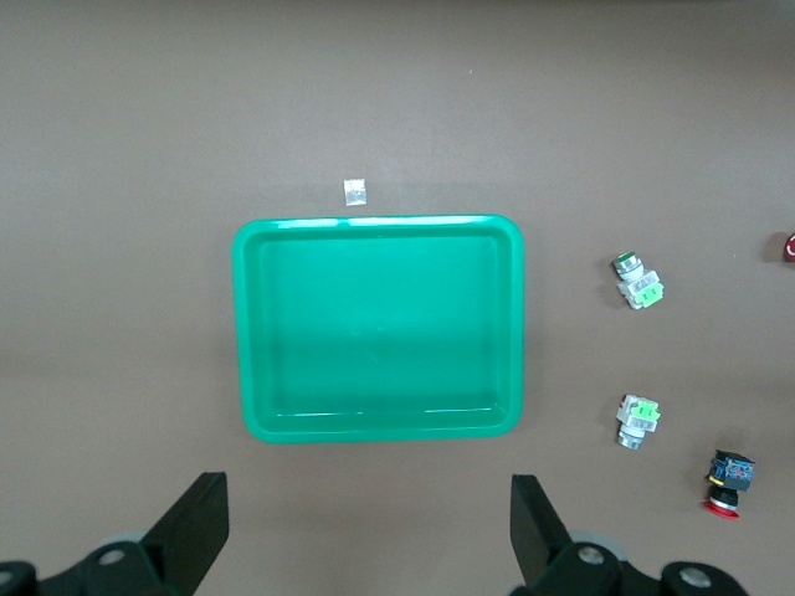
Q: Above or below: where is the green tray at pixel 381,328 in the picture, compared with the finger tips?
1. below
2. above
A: 2
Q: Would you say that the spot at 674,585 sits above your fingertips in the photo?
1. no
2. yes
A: 1
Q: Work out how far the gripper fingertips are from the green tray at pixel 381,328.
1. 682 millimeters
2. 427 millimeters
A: 2
